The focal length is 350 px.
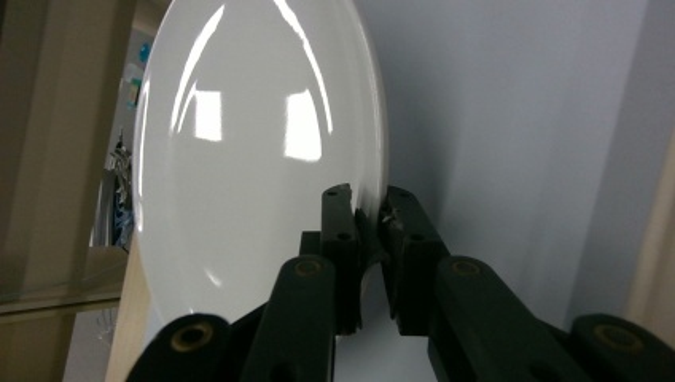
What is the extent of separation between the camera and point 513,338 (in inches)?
2.01

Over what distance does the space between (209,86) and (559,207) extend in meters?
0.19

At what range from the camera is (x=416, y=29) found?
0.13 meters

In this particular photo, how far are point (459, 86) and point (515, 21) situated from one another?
0.082ft

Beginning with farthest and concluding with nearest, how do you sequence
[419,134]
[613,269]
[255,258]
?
[255,258] > [419,134] > [613,269]

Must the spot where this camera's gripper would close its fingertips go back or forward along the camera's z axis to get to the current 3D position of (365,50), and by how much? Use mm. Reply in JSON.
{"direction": "back", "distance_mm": 23}

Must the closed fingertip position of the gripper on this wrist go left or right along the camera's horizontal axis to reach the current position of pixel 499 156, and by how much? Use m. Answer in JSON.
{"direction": "right", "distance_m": 0.041}

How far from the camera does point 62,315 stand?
1.12 m

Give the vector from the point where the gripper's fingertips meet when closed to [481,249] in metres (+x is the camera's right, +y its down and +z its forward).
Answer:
(0.036, 0.011, -0.005)

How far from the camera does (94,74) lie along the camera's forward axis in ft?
3.95

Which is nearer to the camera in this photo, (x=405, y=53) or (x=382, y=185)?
(x=382, y=185)

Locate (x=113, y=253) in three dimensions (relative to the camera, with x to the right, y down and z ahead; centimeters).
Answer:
(-97.3, 27.1, 149.1)

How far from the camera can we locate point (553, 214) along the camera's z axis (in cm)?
9.7

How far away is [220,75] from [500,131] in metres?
0.16

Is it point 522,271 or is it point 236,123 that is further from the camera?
point 236,123

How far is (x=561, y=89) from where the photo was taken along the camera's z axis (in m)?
0.10

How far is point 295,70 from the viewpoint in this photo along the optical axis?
0.546 ft

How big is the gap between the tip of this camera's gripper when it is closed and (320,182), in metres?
0.04

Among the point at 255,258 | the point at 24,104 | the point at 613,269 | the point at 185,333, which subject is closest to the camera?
the point at 185,333

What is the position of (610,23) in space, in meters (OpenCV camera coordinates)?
(0.074, -0.046, 0.093)

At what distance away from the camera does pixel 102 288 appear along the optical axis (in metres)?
1.19

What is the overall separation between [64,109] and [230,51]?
129.1 centimetres

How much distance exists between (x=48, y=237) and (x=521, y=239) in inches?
57.10

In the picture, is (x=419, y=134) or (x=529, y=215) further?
(x=419, y=134)

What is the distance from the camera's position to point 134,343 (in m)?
0.31

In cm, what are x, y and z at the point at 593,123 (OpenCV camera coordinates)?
(7.0, -1.9, 9.4)

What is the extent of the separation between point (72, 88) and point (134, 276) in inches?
46.36
